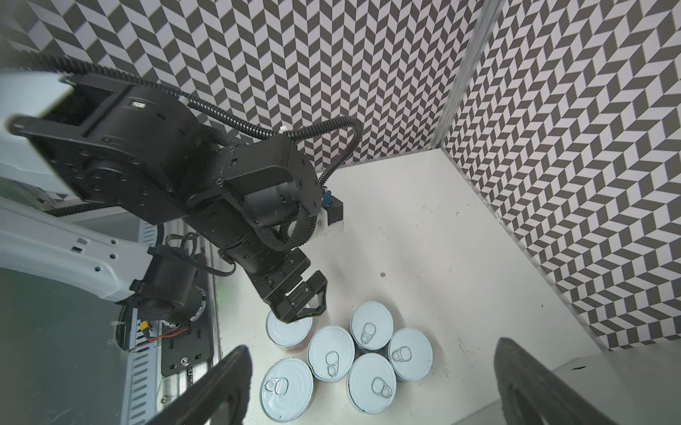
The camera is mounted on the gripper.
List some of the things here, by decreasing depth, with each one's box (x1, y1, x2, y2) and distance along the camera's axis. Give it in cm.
1. silver tin can: [350, 301, 394, 353], 40.0 cm
2. silver tin can: [388, 328, 433, 382], 38.5 cm
3. silver tin can: [307, 325, 355, 382], 37.2 cm
4. silver tin can: [346, 353, 397, 414], 35.3 cm
5. silver tin can: [260, 358, 314, 423], 33.6 cm

